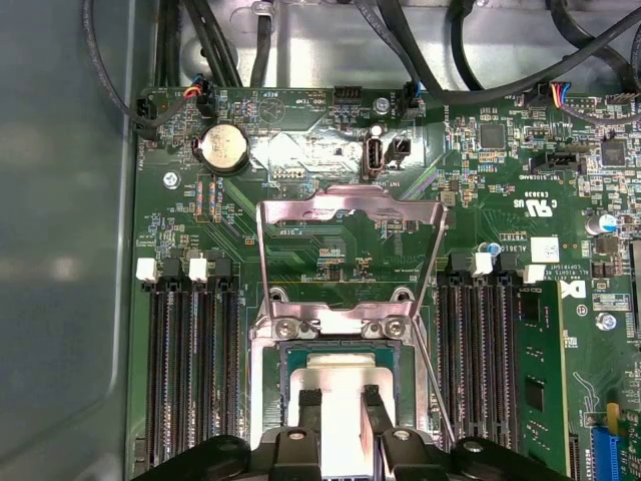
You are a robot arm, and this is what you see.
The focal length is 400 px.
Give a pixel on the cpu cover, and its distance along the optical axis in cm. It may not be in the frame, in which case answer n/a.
[300, 208], 13 centimeters
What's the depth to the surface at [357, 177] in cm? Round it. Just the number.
18
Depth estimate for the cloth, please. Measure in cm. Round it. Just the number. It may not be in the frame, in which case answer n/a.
n/a
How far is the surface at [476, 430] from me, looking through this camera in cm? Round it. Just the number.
17
